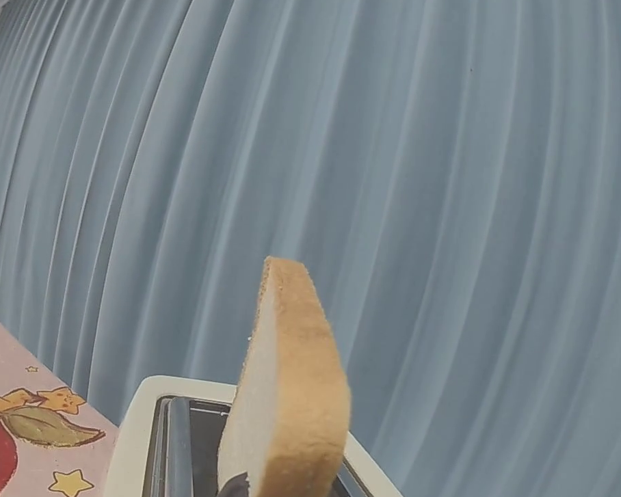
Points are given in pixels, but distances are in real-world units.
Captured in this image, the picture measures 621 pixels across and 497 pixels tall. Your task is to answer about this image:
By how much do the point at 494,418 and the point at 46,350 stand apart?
1597 millimetres

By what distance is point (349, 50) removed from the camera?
2.707 feet

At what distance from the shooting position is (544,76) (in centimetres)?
67.9

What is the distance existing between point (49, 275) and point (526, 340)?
1.65 metres

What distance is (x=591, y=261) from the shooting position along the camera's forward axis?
59.1 cm

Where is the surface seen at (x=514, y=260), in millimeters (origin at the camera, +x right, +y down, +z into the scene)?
(408, 14, 666)

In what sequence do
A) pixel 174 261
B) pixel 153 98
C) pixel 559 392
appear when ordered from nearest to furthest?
pixel 559 392
pixel 174 261
pixel 153 98

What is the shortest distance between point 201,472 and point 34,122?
84.33 inches

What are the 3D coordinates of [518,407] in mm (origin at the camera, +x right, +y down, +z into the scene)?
(422, 301, 615)

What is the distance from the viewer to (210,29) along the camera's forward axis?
1.06 metres

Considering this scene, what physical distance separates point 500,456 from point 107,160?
4.729 ft

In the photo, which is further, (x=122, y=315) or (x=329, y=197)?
(x=122, y=315)

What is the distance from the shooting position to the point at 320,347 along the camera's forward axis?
0.07 metres

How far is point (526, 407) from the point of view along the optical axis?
601 millimetres

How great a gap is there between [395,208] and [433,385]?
37.0cm

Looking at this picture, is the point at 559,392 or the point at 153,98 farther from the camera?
the point at 153,98

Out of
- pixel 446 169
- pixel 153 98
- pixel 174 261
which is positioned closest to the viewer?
pixel 446 169

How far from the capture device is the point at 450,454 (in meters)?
0.65

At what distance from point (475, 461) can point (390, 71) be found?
35.40 inches

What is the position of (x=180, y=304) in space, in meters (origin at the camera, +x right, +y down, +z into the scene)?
(-0.378, 0.159, 0.979)

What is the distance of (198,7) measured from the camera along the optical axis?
1063 millimetres

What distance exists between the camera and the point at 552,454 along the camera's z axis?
1.850ft
